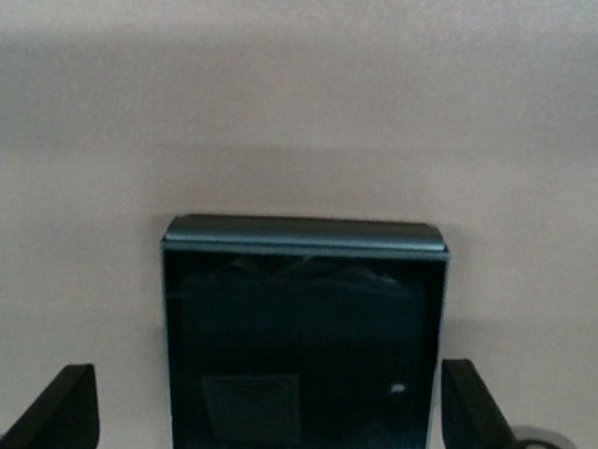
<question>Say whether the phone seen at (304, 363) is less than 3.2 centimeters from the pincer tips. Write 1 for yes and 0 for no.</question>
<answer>1</answer>
